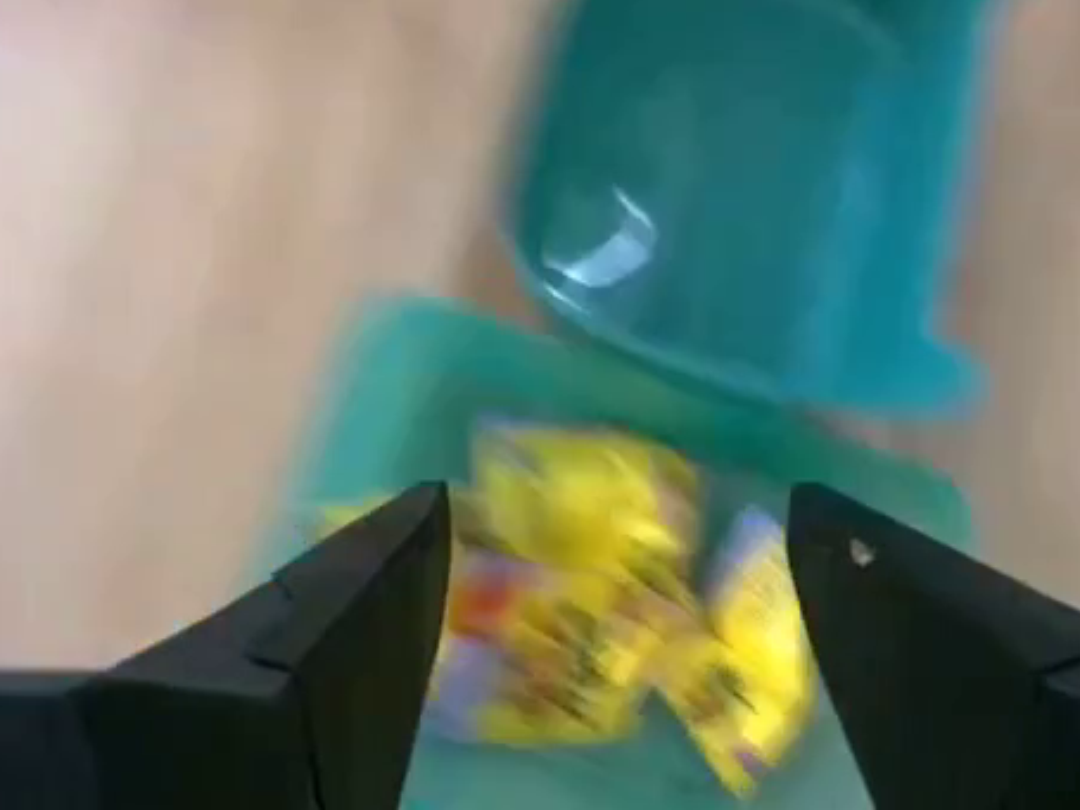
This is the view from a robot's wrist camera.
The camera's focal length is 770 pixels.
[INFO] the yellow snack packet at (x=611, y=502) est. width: 39 millimeters
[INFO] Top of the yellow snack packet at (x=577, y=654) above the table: 45 millimeters
